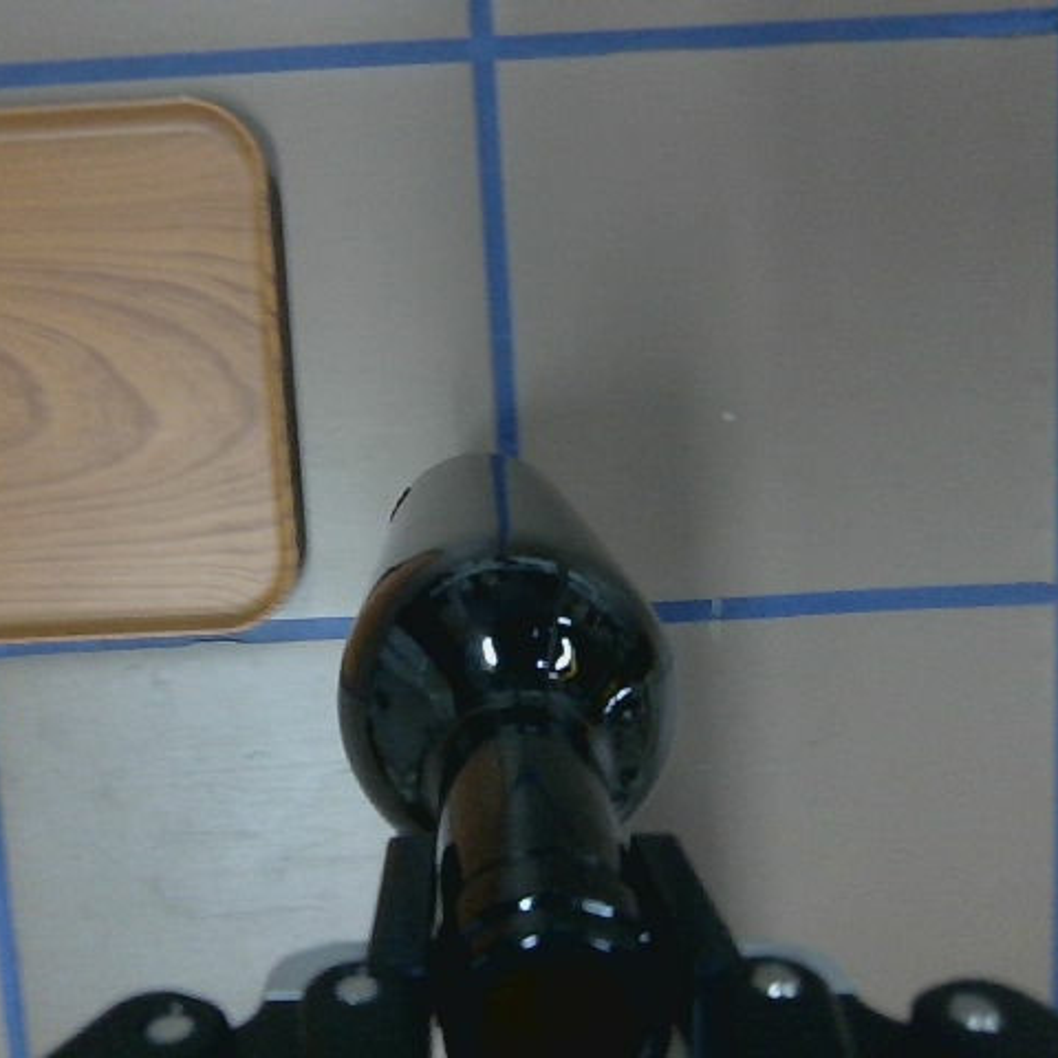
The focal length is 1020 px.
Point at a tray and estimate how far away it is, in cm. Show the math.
Position in the image: (18, 395)
Endpoints: (0, 114), (23, 640)
Span in pixels = sqrt((23 - 0)**2 + (640 - 114)**2) = 527 px
Physical span ~ 22.4 cm
Distance from the camera = focal length * physical span / span in pixels = 1020 * 22.4 / 527 = 43.4 cm
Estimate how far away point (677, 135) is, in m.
0.426
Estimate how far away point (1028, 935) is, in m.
0.462
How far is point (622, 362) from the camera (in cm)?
43.6
